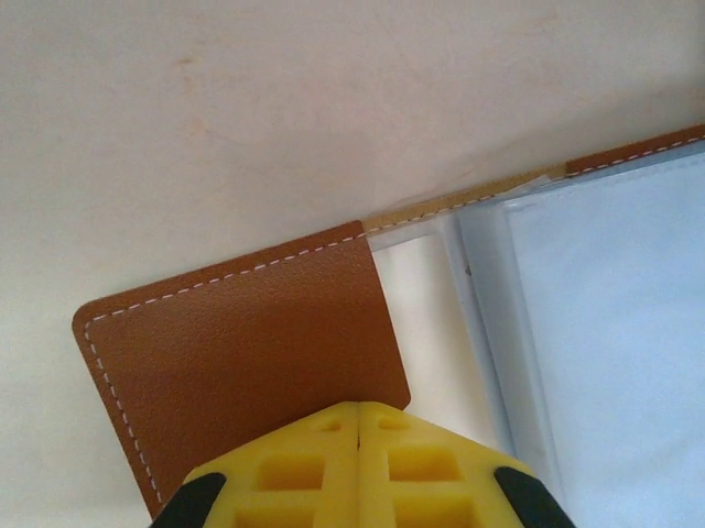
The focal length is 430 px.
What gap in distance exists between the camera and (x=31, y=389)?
0.290 ft

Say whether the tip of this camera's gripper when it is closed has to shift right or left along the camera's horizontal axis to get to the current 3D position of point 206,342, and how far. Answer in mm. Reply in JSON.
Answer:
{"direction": "left", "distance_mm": 31}

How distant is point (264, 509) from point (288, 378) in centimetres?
3.3

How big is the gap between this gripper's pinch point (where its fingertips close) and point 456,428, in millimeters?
24

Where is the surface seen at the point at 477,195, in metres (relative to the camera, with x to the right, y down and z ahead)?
(0.026, -0.014, 0.092)

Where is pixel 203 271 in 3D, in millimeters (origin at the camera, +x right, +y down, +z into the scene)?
(-30, 2, 86)

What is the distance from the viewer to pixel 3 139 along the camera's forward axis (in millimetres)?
79

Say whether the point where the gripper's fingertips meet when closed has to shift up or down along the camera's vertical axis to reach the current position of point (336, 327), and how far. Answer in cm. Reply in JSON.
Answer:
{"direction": "up", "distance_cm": 2.2}

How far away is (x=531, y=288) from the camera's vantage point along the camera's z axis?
8.6 cm

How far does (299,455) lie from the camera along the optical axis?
0.071 meters

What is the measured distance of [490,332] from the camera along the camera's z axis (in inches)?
3.65

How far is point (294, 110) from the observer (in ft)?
0.276

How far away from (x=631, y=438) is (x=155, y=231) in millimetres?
111

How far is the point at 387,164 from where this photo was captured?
0.088 meters

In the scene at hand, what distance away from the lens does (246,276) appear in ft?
0.282

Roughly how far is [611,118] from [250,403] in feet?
0.321

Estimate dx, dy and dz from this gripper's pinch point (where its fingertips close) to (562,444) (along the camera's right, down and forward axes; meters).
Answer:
(0.044, 0.005, 0.000)

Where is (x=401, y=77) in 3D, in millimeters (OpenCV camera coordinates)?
(10, -37, 85)

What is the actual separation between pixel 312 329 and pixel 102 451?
0.053 metres

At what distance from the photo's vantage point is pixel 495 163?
3.57 inches

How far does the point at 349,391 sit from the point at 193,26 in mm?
78

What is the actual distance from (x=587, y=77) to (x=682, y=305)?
0.052 m
